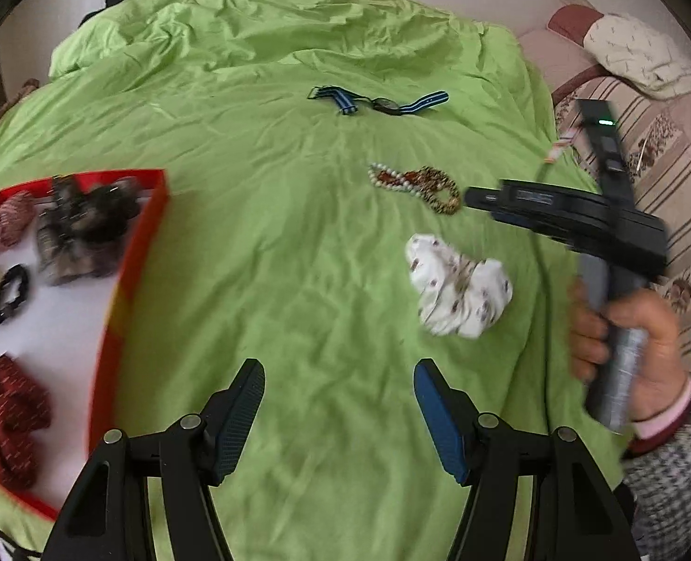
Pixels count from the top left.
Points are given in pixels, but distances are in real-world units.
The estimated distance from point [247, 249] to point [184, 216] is 65 mm.
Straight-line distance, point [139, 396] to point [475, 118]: 553 mm.
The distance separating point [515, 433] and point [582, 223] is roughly 132 mm.
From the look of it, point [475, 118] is 394 mm from the camera.
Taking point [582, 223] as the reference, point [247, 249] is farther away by 75 mm.
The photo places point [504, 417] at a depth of 168 mm.
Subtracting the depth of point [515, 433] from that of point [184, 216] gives 136 mm.
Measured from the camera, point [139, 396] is 127 mm away.
